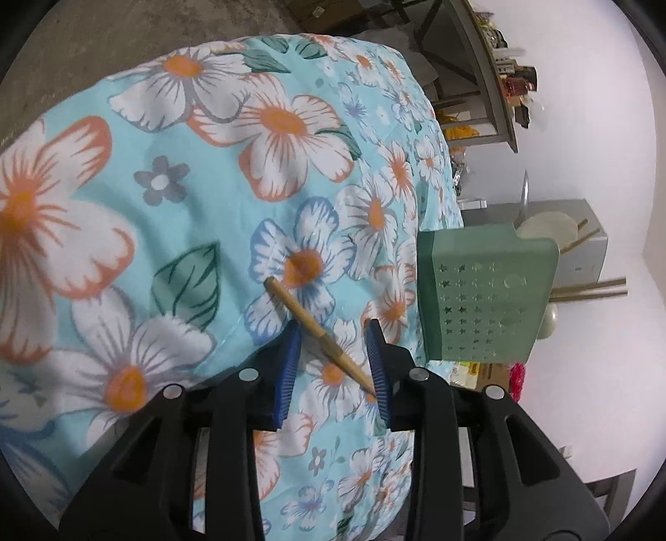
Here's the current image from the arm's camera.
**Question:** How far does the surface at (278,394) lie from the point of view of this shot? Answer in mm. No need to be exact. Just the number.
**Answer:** 70

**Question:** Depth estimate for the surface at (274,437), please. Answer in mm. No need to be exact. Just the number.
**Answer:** 90

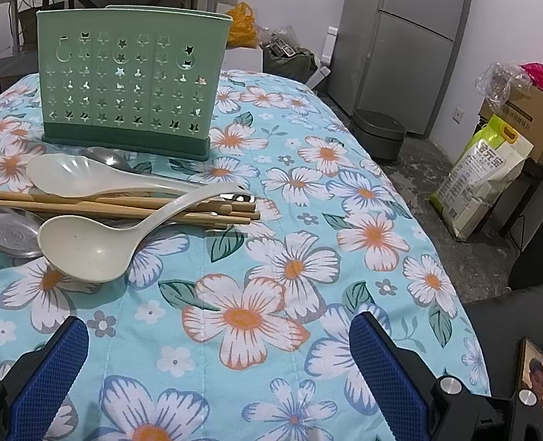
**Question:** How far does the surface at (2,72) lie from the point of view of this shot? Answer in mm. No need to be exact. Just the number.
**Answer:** 944

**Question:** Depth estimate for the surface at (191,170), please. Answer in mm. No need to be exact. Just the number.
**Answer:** 288

